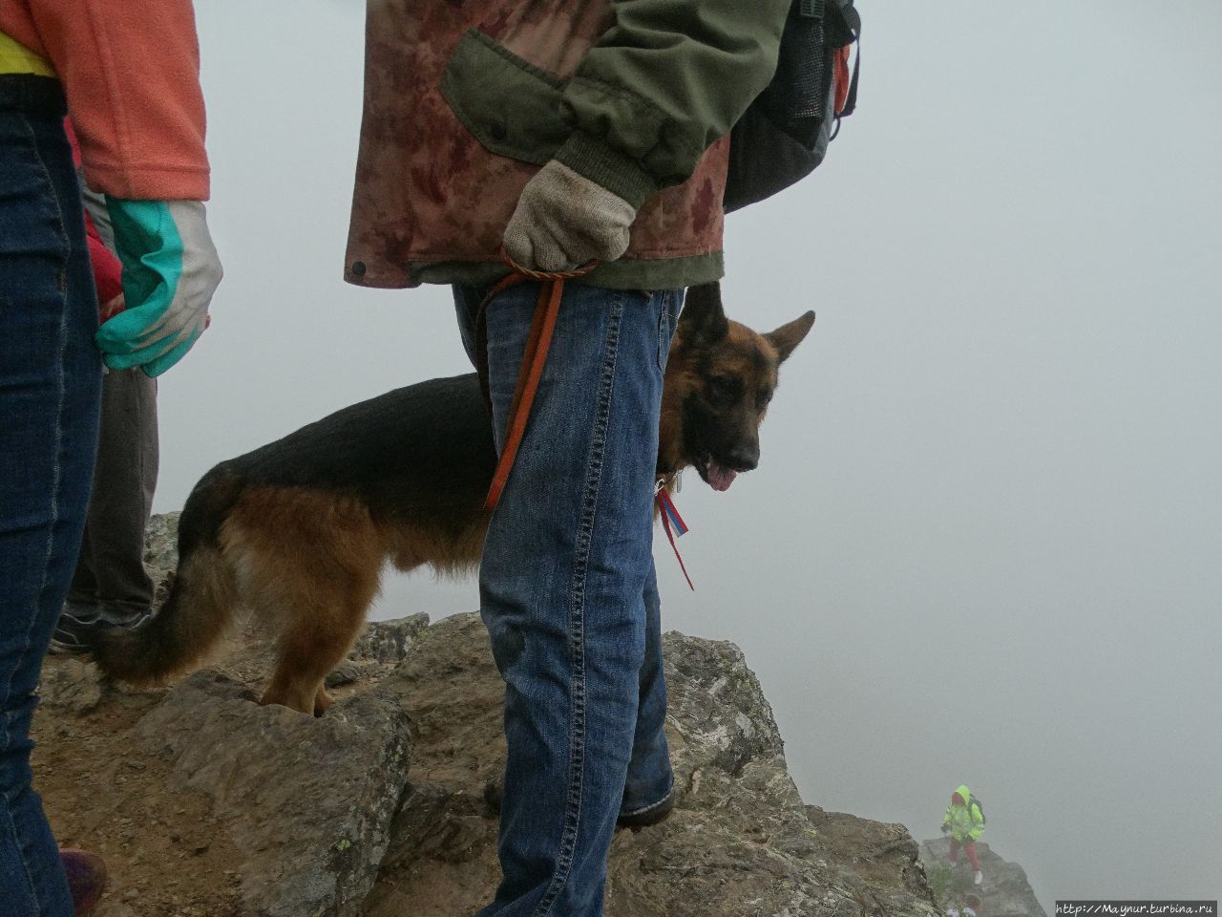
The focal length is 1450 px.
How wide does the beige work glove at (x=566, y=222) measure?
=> 10.3 cm
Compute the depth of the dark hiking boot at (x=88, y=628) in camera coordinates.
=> 199.8 cm
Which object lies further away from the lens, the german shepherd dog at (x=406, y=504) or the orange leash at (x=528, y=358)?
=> The german shepherd dog
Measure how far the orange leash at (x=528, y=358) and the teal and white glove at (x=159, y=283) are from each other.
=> 30.5 cm
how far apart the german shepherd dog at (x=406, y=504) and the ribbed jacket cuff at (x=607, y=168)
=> 92.9 cm
